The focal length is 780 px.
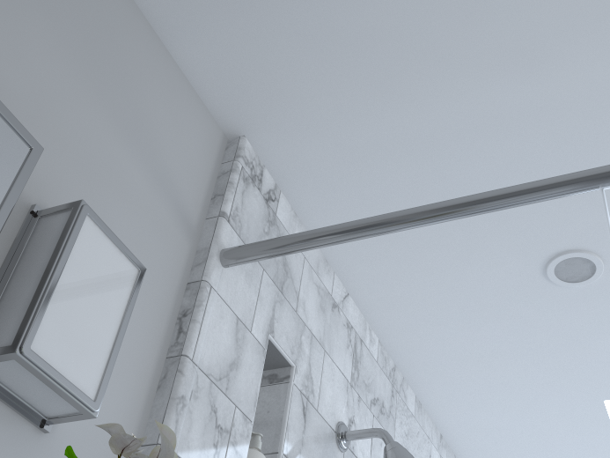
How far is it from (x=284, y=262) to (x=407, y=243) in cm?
97

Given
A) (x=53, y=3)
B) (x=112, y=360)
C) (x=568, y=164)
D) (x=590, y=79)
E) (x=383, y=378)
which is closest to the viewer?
(x=112, y=360)

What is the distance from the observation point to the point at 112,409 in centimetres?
122

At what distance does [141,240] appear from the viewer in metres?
1.37

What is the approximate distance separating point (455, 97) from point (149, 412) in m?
0.84

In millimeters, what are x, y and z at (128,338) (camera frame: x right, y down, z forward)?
(-283, 176, 1286)

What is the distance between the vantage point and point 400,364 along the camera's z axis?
591 centimetres

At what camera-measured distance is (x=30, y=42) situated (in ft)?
3.97

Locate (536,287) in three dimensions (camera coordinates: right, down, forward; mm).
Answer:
(1670, 423, 5551)

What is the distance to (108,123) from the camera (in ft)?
4.43

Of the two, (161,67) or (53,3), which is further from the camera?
(161,67)

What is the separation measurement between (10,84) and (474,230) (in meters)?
4.96

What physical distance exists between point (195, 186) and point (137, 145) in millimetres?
187

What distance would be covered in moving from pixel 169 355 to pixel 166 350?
0.04ft

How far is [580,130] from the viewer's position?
5.22ft

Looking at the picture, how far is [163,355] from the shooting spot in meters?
1.36

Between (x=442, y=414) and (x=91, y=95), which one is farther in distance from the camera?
(x=442, y=414)

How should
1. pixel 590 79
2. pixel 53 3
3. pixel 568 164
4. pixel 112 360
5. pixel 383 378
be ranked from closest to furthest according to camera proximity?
1. pixel 112 360
2. pixel 53 3
3. pixel 590 79
4. pixel 568 164
5. pixel 383 378

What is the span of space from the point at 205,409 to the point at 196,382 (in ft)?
0.70

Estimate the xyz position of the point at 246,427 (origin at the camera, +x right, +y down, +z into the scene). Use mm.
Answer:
(-382, 1298, 5181)

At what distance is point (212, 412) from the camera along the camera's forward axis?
5220mm

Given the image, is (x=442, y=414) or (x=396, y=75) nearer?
(x=396, y=75)

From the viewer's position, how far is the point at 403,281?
19.6ft
